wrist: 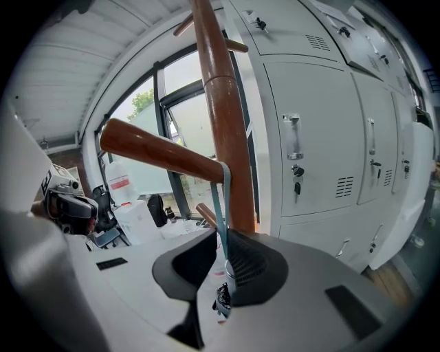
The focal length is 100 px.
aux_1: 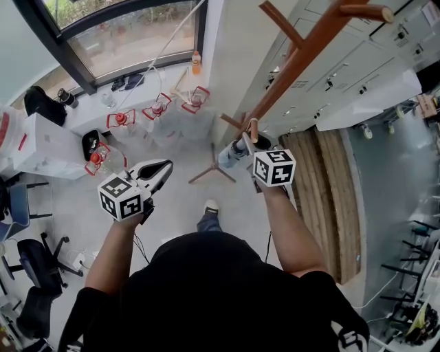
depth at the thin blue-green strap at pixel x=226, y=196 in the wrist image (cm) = 10.4
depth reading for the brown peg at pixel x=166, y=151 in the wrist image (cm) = 6.4
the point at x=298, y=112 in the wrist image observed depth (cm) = 18.9
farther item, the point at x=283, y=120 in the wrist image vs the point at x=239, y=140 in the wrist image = point at x=283, y=120 in the wrist image
